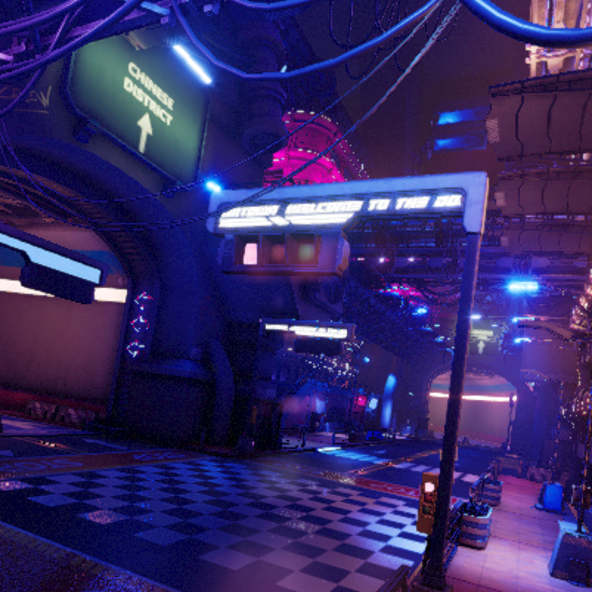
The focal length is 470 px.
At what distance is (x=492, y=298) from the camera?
71.3 m

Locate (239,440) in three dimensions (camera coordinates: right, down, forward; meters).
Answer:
(-2.97, 7.75, 24.09)

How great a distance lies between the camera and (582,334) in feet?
78.2

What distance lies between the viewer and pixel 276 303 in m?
26.5

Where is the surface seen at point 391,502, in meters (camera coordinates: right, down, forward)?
(3.68, 7.98, 17.13)

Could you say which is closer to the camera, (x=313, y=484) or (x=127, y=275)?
(x=313, y=484)

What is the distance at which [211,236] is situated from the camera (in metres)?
26.5

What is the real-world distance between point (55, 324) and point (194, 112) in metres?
16.2

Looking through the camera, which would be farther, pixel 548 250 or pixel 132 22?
pixel 548 250

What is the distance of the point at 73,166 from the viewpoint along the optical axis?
2180cm

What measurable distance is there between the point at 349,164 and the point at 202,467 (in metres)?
55.5

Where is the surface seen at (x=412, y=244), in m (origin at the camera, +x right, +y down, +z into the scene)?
(9.51, -3.88, 39.50)

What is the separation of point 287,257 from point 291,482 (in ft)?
42.2

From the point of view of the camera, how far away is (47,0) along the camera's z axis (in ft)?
36.3

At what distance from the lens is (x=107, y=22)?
9.02m

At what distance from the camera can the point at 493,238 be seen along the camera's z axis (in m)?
36.3

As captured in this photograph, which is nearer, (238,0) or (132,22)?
(238,0)

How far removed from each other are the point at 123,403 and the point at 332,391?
90.2 feet

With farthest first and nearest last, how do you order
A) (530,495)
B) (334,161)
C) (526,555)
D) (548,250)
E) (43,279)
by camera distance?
(334,161) > (548,250) > (530,495) > (43,279) > (526,555)

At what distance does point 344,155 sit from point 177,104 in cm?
4435

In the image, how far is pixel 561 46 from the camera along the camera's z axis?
19.3 ft

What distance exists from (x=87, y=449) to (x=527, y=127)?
20462 millimetres

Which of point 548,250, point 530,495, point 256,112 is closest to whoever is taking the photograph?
point 530,495
